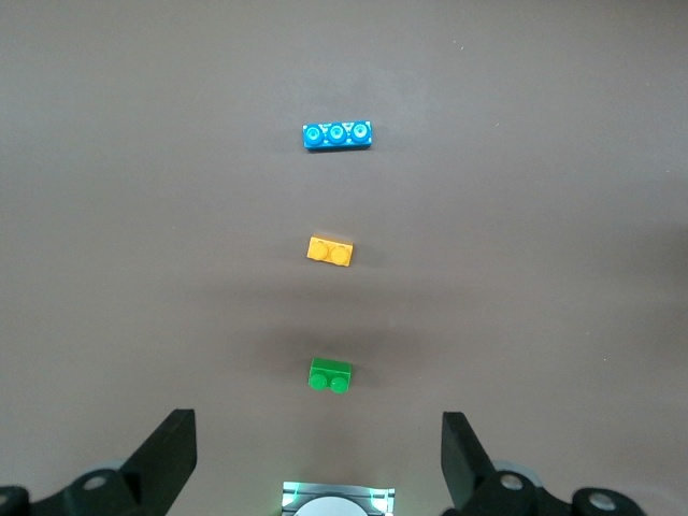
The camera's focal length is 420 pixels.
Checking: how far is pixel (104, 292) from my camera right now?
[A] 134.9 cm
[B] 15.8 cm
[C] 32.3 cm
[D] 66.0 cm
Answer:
D
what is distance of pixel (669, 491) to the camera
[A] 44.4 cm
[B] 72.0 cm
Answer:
B
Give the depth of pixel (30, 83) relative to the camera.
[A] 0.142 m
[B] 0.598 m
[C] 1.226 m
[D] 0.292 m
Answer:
B
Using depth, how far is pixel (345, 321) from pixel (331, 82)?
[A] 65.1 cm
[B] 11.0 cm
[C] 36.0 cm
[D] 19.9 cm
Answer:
C
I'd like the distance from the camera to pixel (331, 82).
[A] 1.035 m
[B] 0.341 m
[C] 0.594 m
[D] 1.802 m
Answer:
C
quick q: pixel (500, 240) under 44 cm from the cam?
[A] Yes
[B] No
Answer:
B
